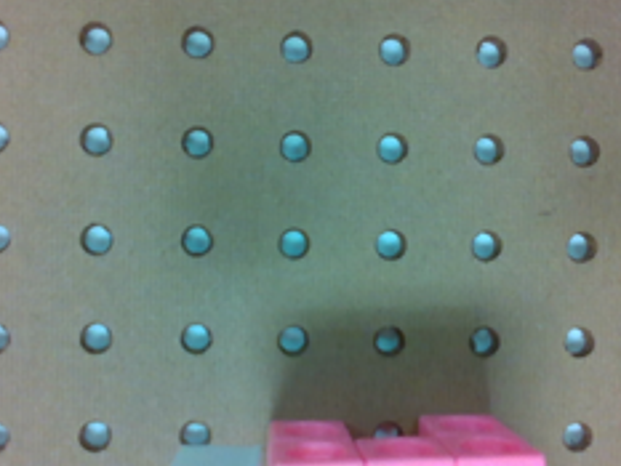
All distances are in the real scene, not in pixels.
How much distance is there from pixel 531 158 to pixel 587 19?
39 millimetres

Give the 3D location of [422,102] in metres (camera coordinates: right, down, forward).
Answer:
(0.029, -0.034, 0.215)

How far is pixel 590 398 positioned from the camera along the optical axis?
0.218 m

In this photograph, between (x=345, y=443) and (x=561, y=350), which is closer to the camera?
(x=345, y=443)

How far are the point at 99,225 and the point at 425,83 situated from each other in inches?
3.60

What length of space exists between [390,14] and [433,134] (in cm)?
3.3

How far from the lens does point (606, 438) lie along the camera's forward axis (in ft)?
0.719

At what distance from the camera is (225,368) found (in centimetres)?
21.1

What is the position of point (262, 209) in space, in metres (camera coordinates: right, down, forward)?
(-0.012, -0.006, 0.211)

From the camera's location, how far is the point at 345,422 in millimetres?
213

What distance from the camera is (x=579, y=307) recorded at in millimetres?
218

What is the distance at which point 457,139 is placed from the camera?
215 mm

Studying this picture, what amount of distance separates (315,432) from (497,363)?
0.053 meters

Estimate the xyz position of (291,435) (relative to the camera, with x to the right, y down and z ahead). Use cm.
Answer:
(-0.5, 5.0, 19.8)

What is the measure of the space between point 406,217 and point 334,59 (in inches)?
1.76

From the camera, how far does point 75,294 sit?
0.208 meters

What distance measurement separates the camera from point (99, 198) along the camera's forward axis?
0.682 feet

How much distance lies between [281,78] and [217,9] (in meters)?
0.024

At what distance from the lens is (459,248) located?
215mm
